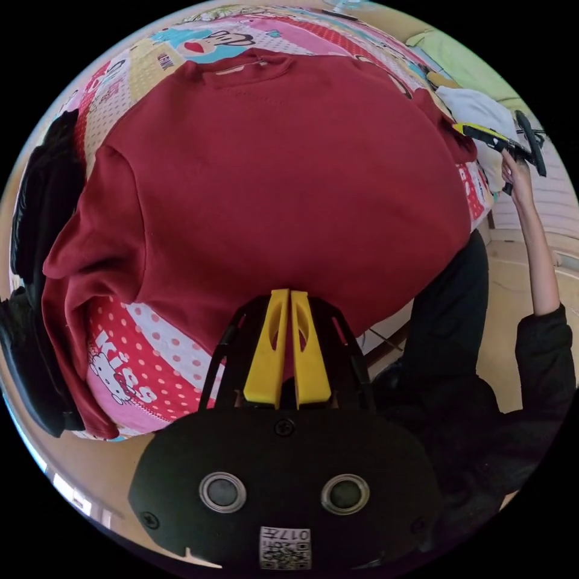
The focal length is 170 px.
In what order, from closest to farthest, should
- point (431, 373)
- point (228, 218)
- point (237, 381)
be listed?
point (237, 381) → point (228, 218) → point (431, 373)

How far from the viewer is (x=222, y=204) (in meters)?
0.11

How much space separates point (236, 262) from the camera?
0.402ft

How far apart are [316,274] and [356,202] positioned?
0.245 feet

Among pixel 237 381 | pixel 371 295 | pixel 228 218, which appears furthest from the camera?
pixel 371 295

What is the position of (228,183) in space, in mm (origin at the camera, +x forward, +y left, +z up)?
(105, 47, 84)

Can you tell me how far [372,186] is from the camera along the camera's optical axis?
128 millimetres

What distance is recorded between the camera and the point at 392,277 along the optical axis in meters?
0.16

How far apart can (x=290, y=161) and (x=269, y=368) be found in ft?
0.47

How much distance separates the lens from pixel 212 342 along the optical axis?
12.4 centimetres

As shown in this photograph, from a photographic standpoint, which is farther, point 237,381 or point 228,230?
point 228,230

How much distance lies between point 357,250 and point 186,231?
0.464 ft

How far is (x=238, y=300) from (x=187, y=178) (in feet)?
0.34

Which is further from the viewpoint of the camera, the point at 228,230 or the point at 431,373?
the point at 431,373

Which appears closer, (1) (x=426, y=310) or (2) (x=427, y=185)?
(2) (x=427, y=185)

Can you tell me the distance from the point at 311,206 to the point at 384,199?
3.05 inches

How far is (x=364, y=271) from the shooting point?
15.0 cm

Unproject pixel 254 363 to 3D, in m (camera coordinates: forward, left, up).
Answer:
(0.073, 0.017, -0.031)

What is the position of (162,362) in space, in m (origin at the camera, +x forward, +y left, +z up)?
(0.126, 0.122, -0.062)

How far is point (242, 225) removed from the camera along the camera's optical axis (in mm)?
116

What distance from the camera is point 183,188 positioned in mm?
98

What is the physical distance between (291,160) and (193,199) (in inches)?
3.18

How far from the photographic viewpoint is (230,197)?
4.27 inches
